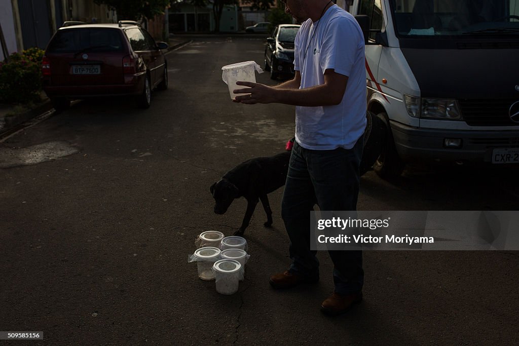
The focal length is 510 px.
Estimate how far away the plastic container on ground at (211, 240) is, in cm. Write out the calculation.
Edges: (196, 240), (223, 238)
Physical size ≈ 21.8 cm
Size in pixels = √((223 − 196)² + (240 − 238)²) = 27 px
Depth = focal length × physical size / size in pixels = 510 × 21.8 / 27 = 411.8 cm
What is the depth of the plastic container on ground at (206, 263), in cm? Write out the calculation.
Edges: (205, 246), (205, 280)
Physical size ≈ 24.7 cm
Size in pixels = 280 − 246 = 34 px
Depth = focal length × physical size / size in pixels = 510 × 24.7 / 34 = 370.5 cm
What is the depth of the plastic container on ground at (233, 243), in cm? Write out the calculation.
Edges: (220, 243), (247, 244)
Physical size ≈ 21.0 cm
Size in pixels = √((247 − 220)² + (244 − 243)²) = 27 px
Depth = focal length × physical size / size in pixels = 510 × 21.0 / 27 = 396.7 cm
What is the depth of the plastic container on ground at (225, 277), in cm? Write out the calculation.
Edges: (227, 259), (227, 295)
Physical size ≈ 24.8 cm
Size in pixels = 295 − 259 = 36 px
Depth = focal length × physical size / size in pixels = 510 × 24.8 / 36 = 351.3 cm
